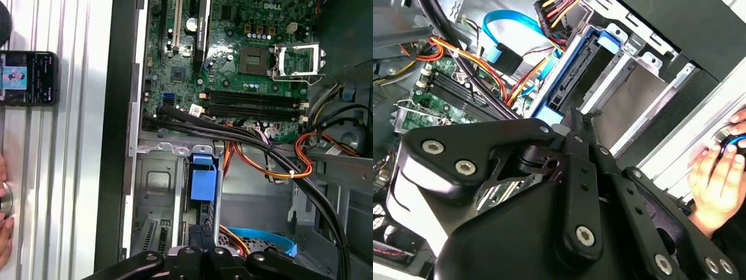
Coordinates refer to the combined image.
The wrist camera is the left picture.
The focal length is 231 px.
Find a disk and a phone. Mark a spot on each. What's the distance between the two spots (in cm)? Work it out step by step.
Disk: at (204, 178), depth ≈ 20.2 cm
Phone: at (27, 77), depth ≈ 33.4 cm
Offset in the image plane ≈ 27.8 cm
Depth offset = 33.4 - 20.2 = 13.2 cm
Distance = √(offset in the image plane² + depth offset²) = √(27.8² + 13.2²) = 30.8 cm
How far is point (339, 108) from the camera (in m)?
0.33
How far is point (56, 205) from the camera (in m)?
0.35
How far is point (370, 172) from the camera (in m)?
0.22
